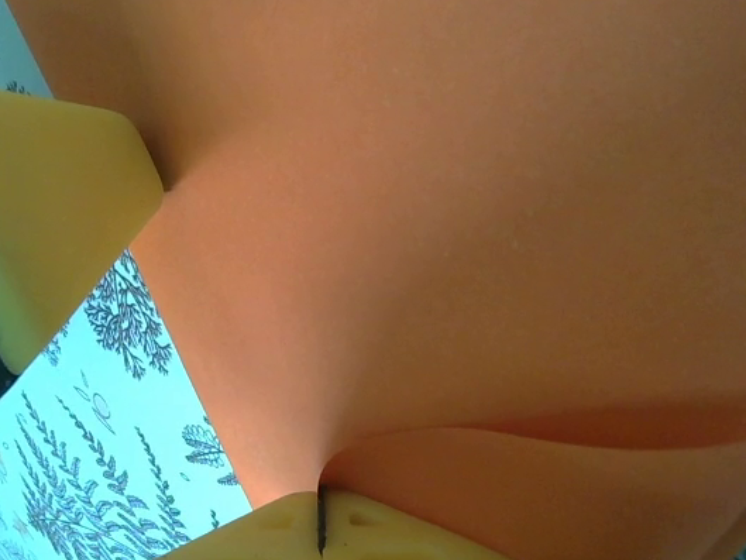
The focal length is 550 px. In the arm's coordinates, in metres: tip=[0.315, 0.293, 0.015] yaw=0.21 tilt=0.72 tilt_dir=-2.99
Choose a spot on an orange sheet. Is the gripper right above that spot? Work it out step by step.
Orange sheet: pixel (456, 230)
Where the gripper would land: (330, 510)
Gap right in the image ≈ 0.019 m
Gap up in the image ≈ 0.052 m
Image right, in the arm's axes = (cos(yaw), sin(yaw)) = (cos(0.21), sin(0.21)) = (0.978, 0.208)
Image up, in the arm's axes = (-sin(yaw), cos(yaw)) = (-0.208, 0.978)
Move = gap right * image right + gap up * image up = 0.019 * (0.978, 0.208) + 0.052 * (-0.208, 0.978) = (0.008, 0.055) m
Target = tip + move = (0.315, 0.293) + (0.008, 0.055) = (0.323, 0.348) m
Length of the move = sqrt(0.008^2 + 0.055^2) = 0.056 m
Lined up (within 0.02 m)? 0.056 >= 0.02, so no
